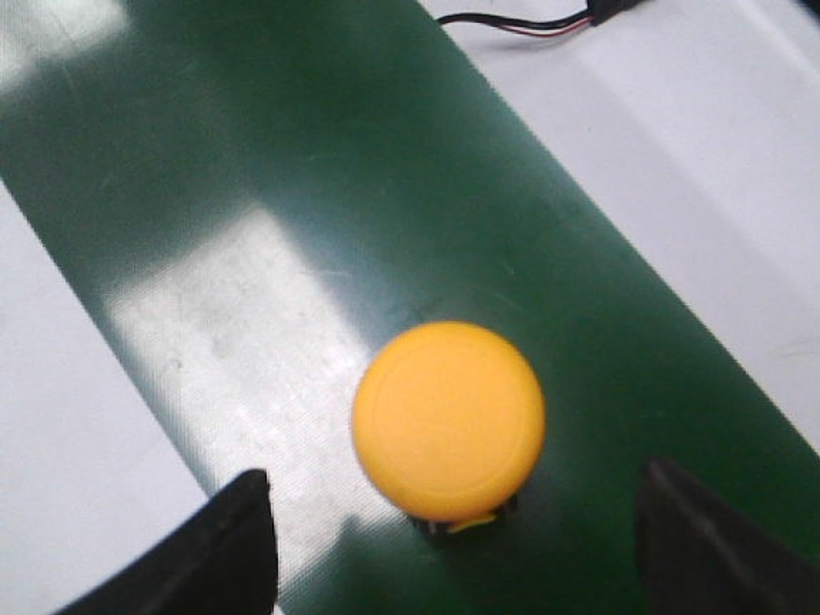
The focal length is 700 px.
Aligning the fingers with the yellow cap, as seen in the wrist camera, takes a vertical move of 3 mm up.
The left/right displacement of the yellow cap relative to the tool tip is 4 mm to the left.
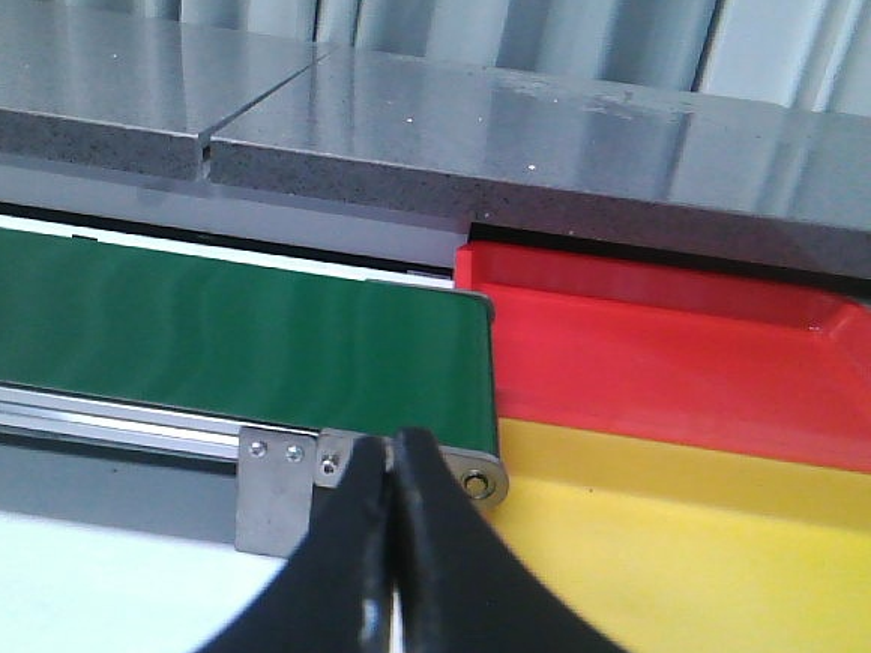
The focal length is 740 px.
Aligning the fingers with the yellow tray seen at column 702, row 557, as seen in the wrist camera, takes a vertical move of 178 mm down.
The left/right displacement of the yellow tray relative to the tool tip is 149 mm to the right.
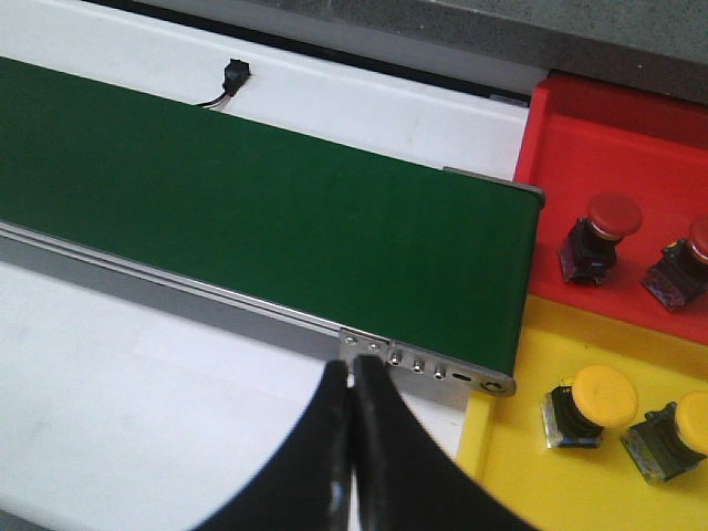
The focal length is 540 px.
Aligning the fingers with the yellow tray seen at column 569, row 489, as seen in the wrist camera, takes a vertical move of 197 mm down.
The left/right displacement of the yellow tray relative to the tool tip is 137 mm to the right.
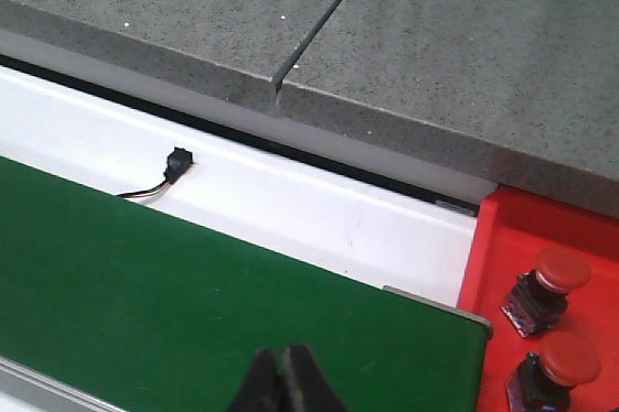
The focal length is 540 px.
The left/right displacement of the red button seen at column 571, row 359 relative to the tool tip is 180 mm to the right.
